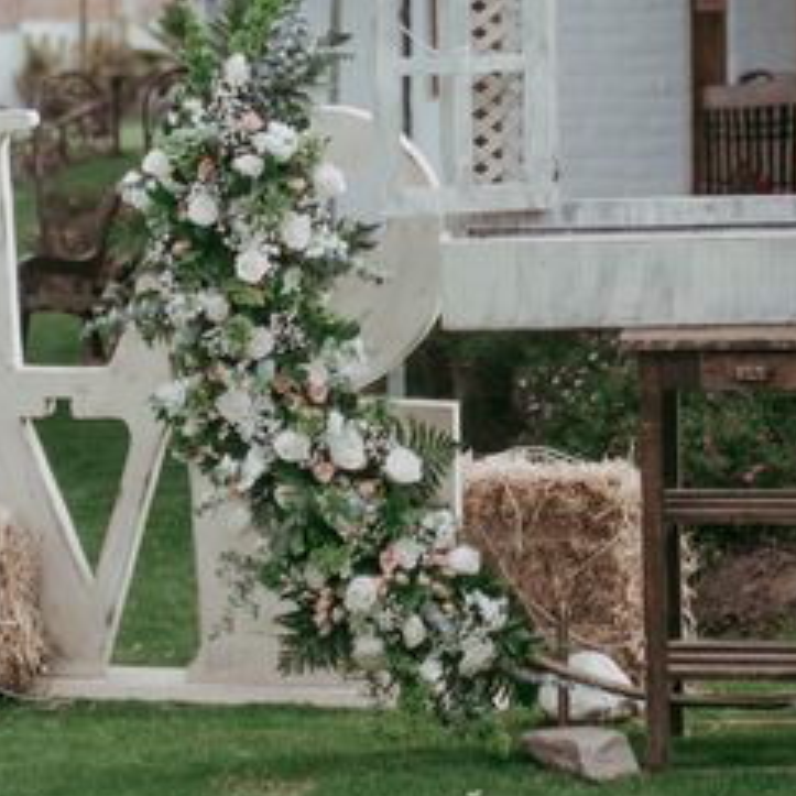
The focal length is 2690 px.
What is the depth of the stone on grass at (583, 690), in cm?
553.1
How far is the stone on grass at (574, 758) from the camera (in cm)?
516.0
